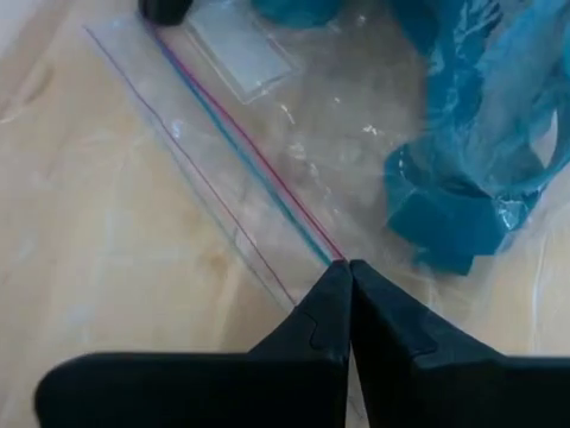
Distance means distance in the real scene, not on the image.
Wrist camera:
Between point (282,194) and point (96,410), the distance is 4.2 inches.
Going straight from point (458,278) to point (95,195) covers 5.1 inches.
Relative to the camera, point (95,195) sits at a depth of 5.6 inches.
Compared with point (128,218), point (352,94) is farther from the lens by 0.8 inches.
The distance from the camera to point (293,55) is 6.6 inches.
